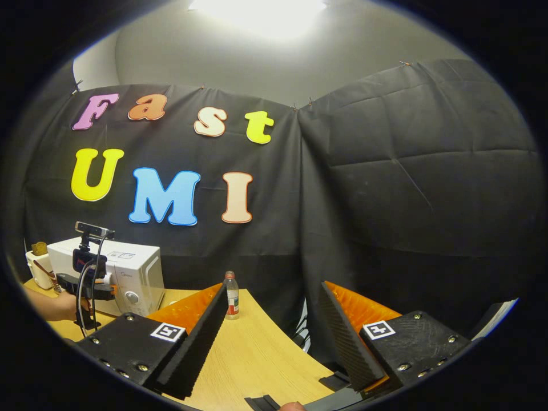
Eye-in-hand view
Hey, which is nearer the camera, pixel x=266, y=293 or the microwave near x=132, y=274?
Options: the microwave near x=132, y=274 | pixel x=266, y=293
the microwave near x=132, y=274

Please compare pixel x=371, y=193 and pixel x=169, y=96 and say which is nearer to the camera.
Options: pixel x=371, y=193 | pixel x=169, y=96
pixel x=371, y=193

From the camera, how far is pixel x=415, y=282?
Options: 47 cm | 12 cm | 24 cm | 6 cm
47 cm

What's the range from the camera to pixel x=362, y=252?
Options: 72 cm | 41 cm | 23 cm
72 cm

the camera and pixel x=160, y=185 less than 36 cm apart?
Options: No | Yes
No

